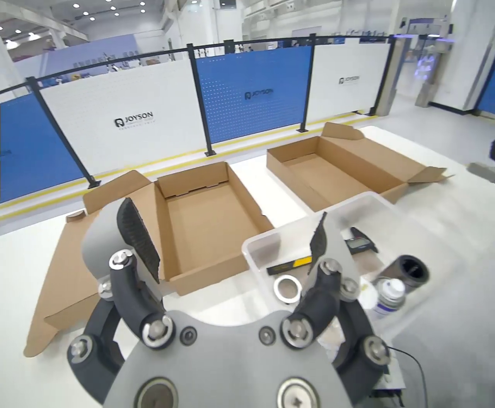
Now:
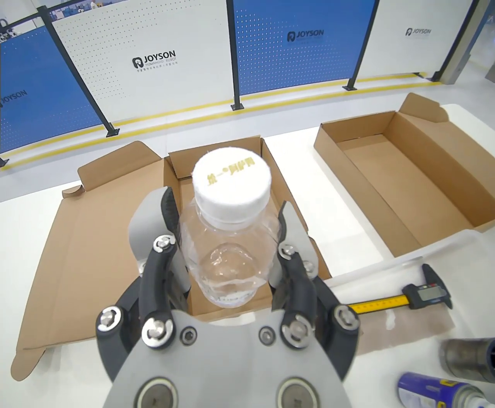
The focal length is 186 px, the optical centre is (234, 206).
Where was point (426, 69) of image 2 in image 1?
[363, 107]
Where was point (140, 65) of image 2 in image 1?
[122, 124]
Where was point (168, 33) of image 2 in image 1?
[146, 98]
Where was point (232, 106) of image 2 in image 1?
[205, 153]
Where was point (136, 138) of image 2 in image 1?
hidden
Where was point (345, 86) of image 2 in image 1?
[298, 129]
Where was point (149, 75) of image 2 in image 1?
[130, 133]
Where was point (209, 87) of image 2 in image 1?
[184, 139]
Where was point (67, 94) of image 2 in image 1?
[51, 152]
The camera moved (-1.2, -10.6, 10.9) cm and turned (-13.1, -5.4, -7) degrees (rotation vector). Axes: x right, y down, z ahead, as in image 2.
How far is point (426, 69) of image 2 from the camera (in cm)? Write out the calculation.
Match in image 1: (363, 107)
Lens distortion: too large to triangulate
Depth ~ 234.8 cm
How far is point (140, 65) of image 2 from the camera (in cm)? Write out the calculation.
Match in image 1: (122, 124)
Lens distortion: too large to triangulate
Depth ~ 167.5 cm
